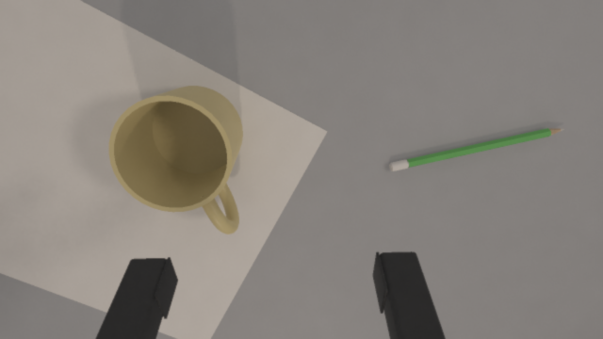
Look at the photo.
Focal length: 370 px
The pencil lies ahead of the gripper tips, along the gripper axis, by 16.7 centimeters.
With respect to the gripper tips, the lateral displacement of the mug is 8.4 centimeters left.
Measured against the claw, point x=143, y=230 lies left.
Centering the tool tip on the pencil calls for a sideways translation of 15.5 centimeters right.
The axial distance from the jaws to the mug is 15.9 centimeters.
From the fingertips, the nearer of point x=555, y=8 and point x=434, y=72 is point x=434, y=72.
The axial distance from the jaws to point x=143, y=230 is 13.8 centimeters.
